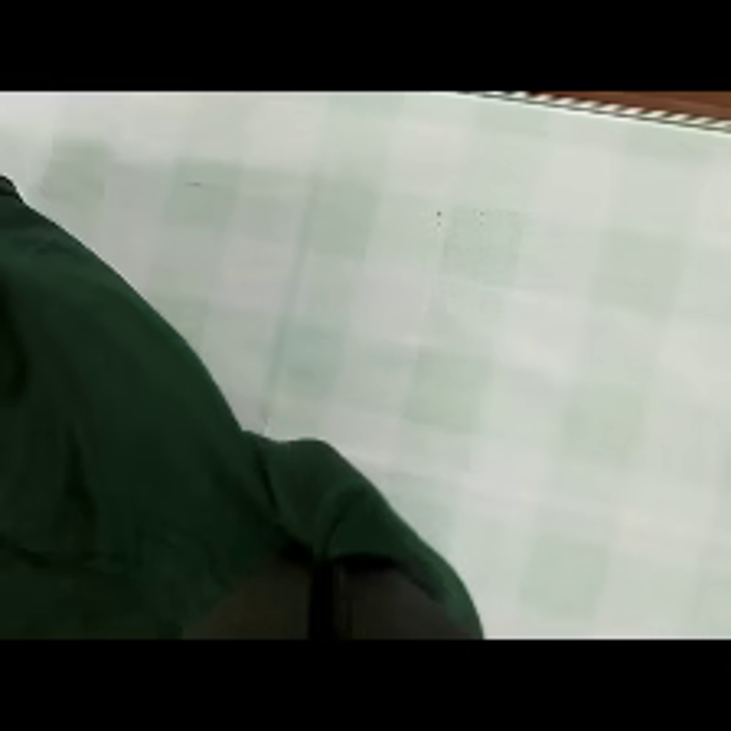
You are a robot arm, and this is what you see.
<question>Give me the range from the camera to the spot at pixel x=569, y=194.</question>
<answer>0.389m</answer>
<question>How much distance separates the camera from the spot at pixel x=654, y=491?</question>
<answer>0.376m</answer>
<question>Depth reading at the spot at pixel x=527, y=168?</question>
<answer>0.394m</answer>
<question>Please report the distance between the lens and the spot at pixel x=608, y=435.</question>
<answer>0.381m</answer>
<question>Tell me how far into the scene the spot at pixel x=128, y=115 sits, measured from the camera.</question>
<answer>0.432m</answer>
